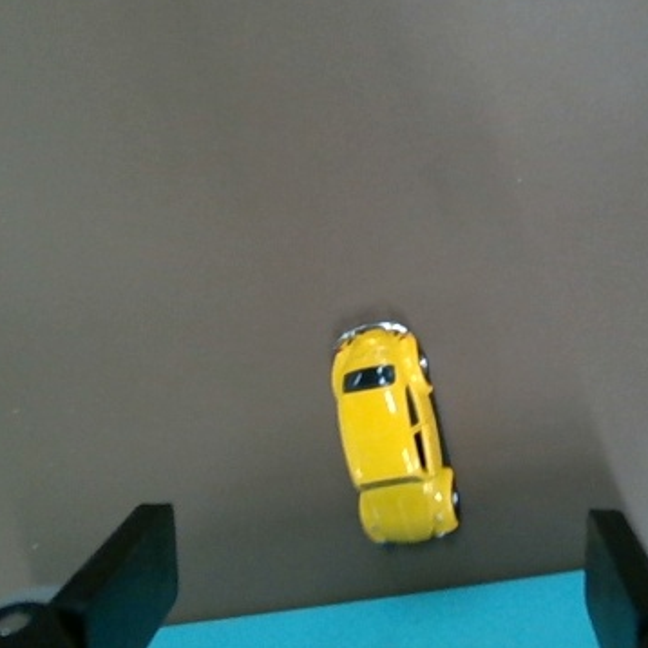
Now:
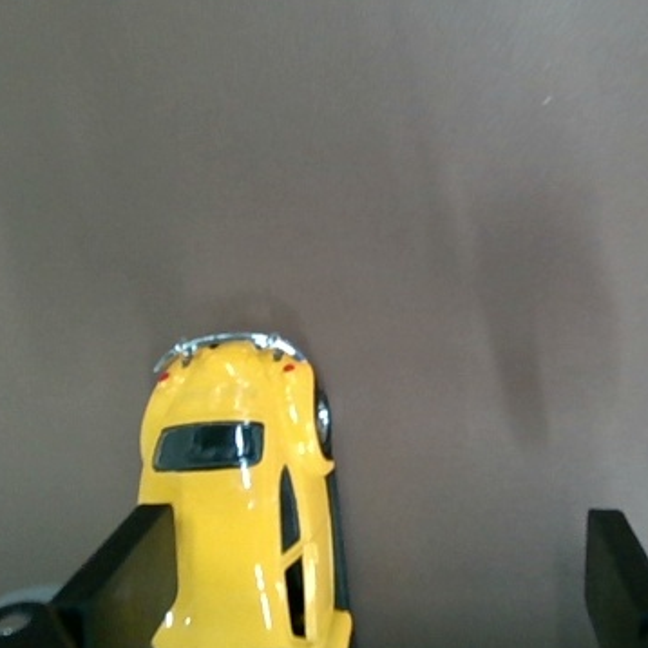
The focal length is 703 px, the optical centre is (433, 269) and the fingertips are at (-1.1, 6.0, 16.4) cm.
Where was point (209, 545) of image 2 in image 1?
[373, 428]
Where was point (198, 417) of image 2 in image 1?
[360, 366]
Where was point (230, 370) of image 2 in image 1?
[373, 342]
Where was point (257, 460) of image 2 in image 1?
[393, 384]
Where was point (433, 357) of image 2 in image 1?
[477, 325]
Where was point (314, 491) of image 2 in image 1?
[423, 398]
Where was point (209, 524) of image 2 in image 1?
[371, 418]
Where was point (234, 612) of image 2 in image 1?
[389, 462]
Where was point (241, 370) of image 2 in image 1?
[378, 341]
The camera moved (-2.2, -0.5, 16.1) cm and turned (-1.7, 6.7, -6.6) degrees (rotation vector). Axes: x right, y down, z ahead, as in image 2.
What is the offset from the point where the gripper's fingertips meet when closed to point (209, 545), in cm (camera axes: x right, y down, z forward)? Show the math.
Match in image 1: (373, 428)
Lens distortion: small
With the camera's turn undone = (373, 428) rotated by (1.7, -6.7, 6.6) degrees = (273, 396)
Disparity in y = 396 − 545 = -149 px
Pixels from centre = 396 − 269 = 127 px
Depth = (focal length × move down − pixels from centre × move ahead) ÷ disparity = (703 × (-0.5) − 127 × 16.1) ÷ (-149) = (-351.5 − 2044.7) ÷ (-149) = -2396.2 ÷ (-149) = 16.1 cm
Right of the camera = (x − centre x) × depth ÷ focal length = (209 − 433) × 16.1 ÷ 703 = -5.1 cm
Down from the camera = (y − centre y) × depth ÷ focal length = (545 − 269) × 16.1 ÷ 703 = 6.3 cm
From the fingertips = (right, down, depth) − fingertips = (-5.1, 6.3, 16.1) − (-1.1, 6.0, 16.4) = (-4.0, 0.3, -0.3) cm
Would closing now pinch that exact spot? maybe
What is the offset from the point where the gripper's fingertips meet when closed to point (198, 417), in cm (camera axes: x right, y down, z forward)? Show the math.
Match in image 1: (360, 366)
Lens distortion: small
With the camera's turn undone = (360, 366) rotated by (1.7, -6.7, 6.6) degrees = (266, 333)
Disparity in y = 333 − 417 = -84 px
Pixels from centre = 333 − 269 = 64 px
Depth = (focal length × move down − pixels from centre × move ahead) ÷ disparity = (703 × (-0.5) − 64 × 16.1) ÷ (-84) = (-351.5 − 1030.4) ÷ (-84) = -1381.9 ÷ (-84) = 16.5 cm
Right of the camera = (x − centre x) × depth ÷ focal length = (198 − 433) × 16.5 ÷ 703 = -5.5 cm
Down from the camera = (y − centre y) × depth ÷ focal length = (417 − 269) × 16.5 ÷ 703 = 3.5 cm
From the fingertips = (right, down, depth) − fingertips = (-5.5, 3.5, 16.5) − (-1.1, 6.0, 16.4) = (-4.4, -2.5, 0.1) cm
Would closing now pinch that exact spot? no
